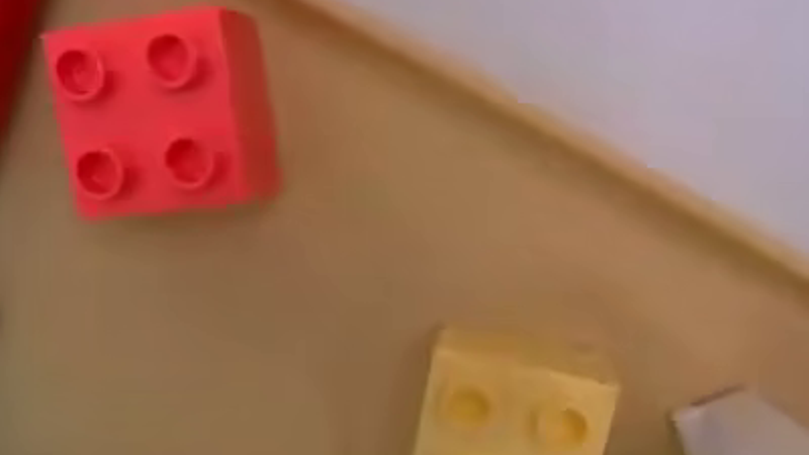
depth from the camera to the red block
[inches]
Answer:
That's 5.2in.
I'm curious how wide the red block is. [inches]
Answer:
Approximately 1.4in.
